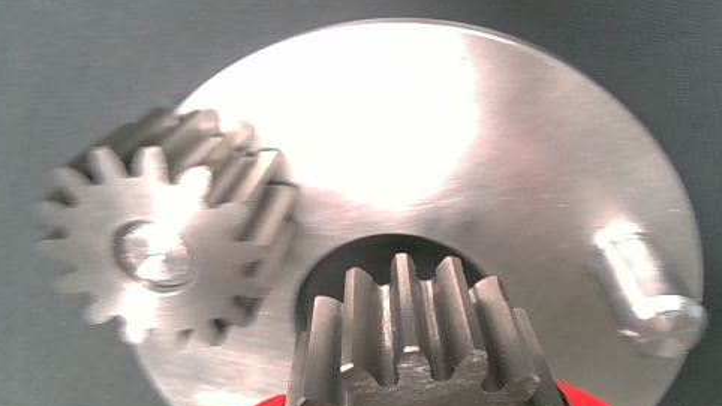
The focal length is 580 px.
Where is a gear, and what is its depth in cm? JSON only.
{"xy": [171, 222], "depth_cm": 10.1}
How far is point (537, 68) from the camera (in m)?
0.112
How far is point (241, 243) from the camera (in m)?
0.103
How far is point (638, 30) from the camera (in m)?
0.113
